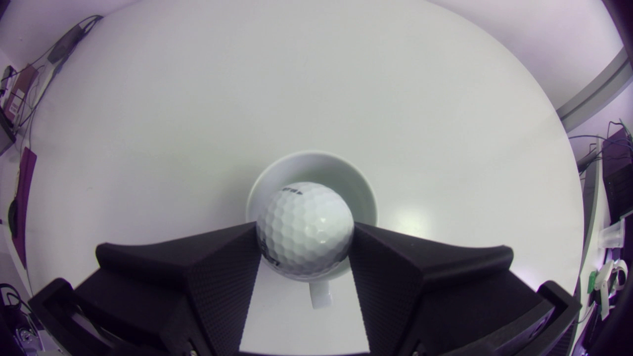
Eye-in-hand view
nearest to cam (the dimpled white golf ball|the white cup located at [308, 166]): dimpled white golf ball
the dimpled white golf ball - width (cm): 5.2
